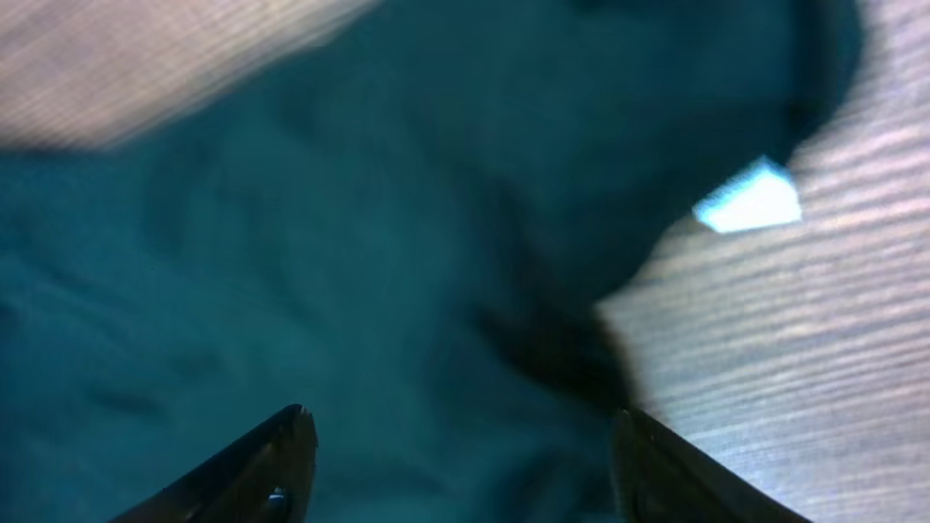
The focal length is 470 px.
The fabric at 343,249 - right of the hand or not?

no

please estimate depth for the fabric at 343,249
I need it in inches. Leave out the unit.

9.6

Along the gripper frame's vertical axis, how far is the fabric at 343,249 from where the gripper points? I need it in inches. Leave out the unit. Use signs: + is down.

1.0

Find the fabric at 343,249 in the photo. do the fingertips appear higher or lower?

lower

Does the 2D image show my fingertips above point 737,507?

yes

